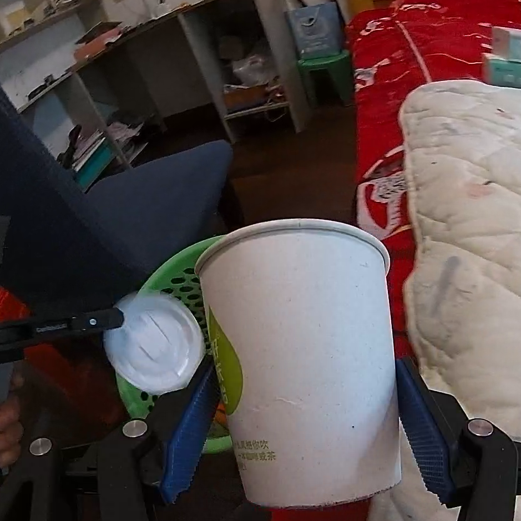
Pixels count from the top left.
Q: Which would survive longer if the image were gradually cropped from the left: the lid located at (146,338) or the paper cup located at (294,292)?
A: the paper cup
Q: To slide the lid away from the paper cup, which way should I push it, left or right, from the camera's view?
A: left
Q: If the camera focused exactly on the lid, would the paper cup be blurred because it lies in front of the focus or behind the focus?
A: in front of the focus
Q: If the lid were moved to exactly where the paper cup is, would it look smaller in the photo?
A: no
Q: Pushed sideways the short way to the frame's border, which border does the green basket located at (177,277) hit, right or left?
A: left
